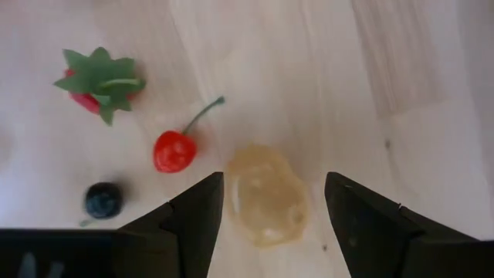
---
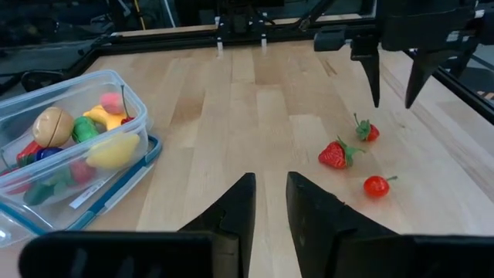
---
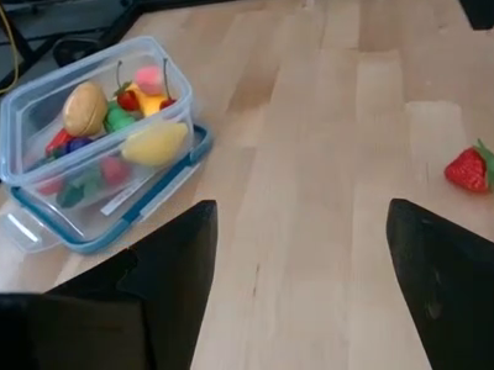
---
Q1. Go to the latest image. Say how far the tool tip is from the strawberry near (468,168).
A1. That's about 23 cm.

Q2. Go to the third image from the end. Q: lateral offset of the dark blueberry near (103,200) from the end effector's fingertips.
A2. 10 cm to the left, approximately.

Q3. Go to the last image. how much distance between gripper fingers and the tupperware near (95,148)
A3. The fingertips are 24 cm from the tupperware near (95,148).

